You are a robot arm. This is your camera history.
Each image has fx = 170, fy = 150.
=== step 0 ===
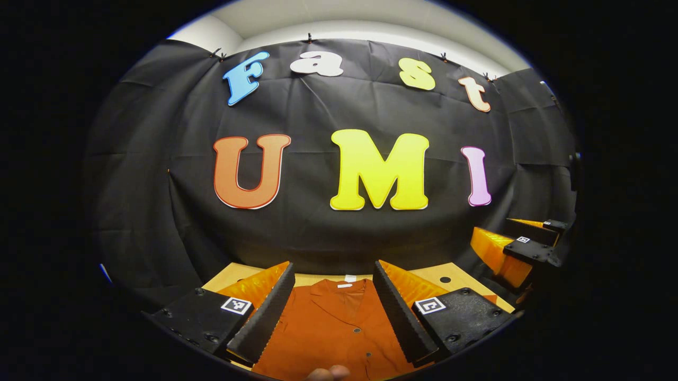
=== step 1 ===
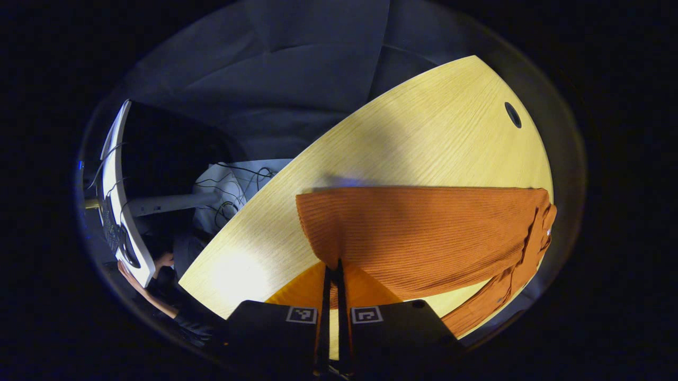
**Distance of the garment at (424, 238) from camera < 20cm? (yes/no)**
Yes.

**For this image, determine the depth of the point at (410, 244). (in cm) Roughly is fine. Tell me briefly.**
Close to 13cm.

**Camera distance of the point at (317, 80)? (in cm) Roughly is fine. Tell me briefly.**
38cm.

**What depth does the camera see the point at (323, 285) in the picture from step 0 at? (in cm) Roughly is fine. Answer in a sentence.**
It's 52cm away.

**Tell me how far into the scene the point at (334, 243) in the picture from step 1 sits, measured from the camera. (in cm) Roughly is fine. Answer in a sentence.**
The depth is 13cm.

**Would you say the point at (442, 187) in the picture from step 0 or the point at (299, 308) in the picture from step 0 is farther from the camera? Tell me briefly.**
Probably the point at (442, 187) in the picture from step 0.

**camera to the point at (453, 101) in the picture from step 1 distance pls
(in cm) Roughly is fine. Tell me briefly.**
About 12cm.

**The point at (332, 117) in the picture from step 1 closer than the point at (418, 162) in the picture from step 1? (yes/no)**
No.

